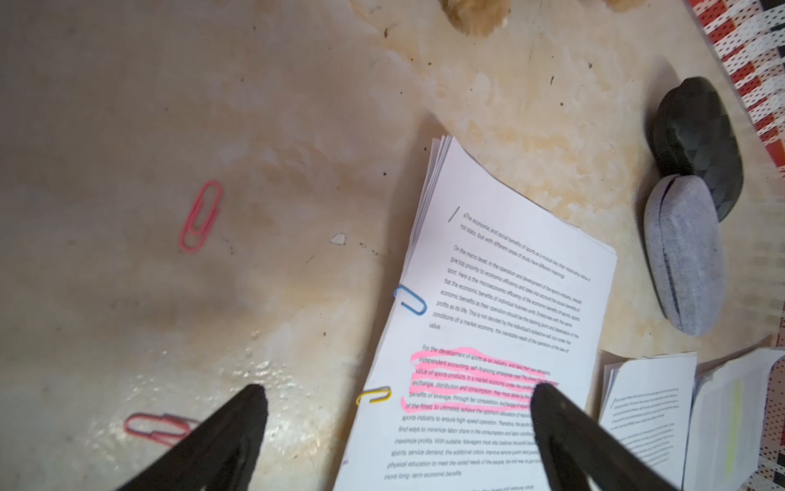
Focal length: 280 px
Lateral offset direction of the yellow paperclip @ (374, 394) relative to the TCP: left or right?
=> Left.
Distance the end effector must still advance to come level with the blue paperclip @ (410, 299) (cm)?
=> 6.5cm.
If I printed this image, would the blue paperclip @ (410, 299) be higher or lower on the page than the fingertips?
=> Higher.
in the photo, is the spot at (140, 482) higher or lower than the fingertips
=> Lower.
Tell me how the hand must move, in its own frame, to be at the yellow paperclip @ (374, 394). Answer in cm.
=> 1.2cm to the left / 5.1cm down / 3.8cm forward.
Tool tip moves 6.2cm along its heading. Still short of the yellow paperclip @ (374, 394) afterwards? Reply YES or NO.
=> NO.
